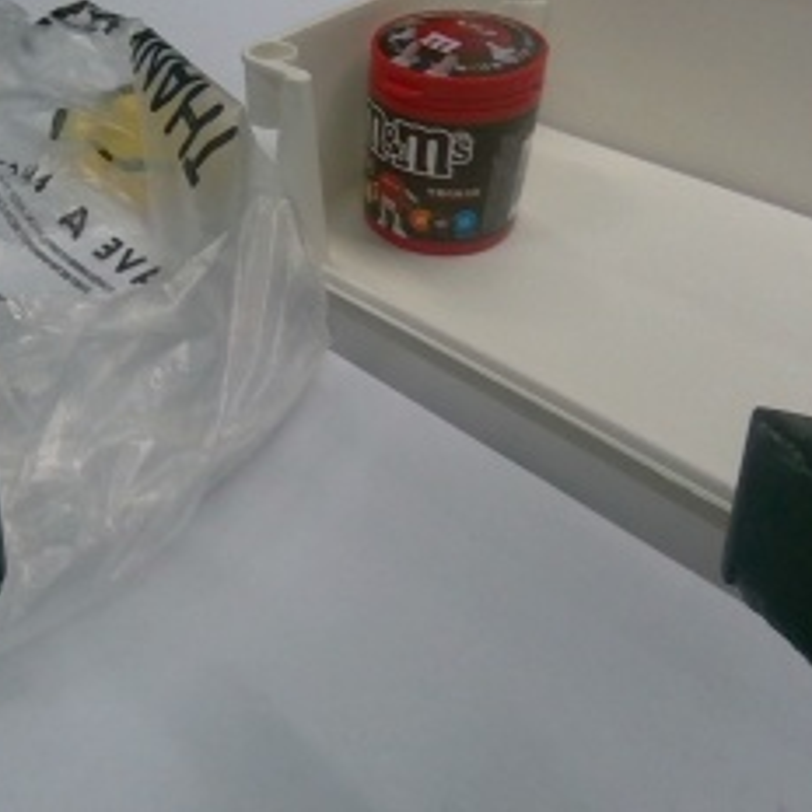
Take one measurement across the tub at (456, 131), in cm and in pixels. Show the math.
Physical size ≈ 5.9 cm
Edges: (370, 129), (531, 135)
Apparent size = √((531 − 370)² + (135 − 129)²) = 161 px
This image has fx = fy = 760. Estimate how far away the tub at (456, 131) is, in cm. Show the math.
Distance = focal length × physical size / apparent size = 760 × 5.9 / 161 = 27.9 cm
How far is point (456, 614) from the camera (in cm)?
20.1
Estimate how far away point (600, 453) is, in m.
0.22
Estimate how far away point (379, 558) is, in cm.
21.3
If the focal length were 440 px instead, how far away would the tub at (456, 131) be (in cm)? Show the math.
Distance = focal length × physical size / apparent size = 440 × 5.9 / 161 = 16.1 cm
